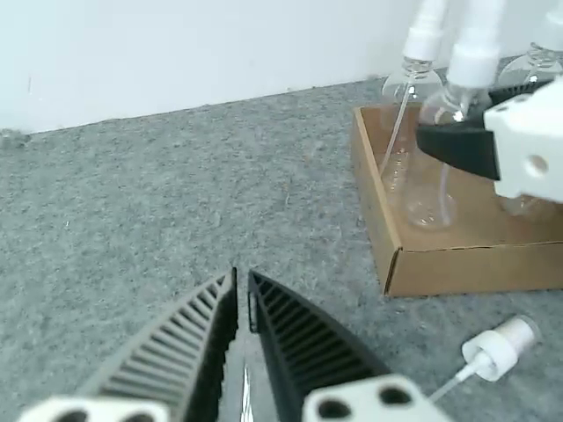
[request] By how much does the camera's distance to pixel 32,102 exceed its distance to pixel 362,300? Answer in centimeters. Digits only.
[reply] 17.6
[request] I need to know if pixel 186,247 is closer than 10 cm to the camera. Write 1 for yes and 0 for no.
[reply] 0
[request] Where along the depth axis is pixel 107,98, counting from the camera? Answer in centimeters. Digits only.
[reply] 43.4
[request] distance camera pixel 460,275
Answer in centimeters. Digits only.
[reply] 23.8
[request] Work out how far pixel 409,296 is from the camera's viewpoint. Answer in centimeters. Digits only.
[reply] 24.7
